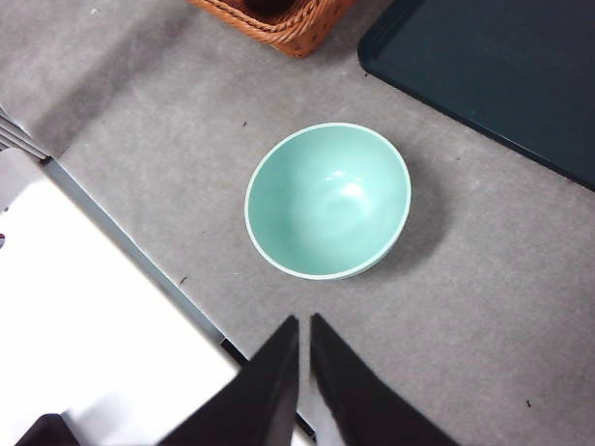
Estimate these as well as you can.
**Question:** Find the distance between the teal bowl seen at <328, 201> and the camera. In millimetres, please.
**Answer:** Roughly 359 millimetres

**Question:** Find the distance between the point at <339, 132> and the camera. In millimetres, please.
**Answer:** Roughly 322 millimetres

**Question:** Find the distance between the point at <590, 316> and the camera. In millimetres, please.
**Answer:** Roughly 281 millimetres

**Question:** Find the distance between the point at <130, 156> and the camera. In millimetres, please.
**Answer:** Roughly 447 millimetres

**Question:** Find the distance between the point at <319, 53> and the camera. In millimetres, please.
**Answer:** Roughly 424 millimetres

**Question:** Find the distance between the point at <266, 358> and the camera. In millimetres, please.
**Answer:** Roughly 95 millimetres

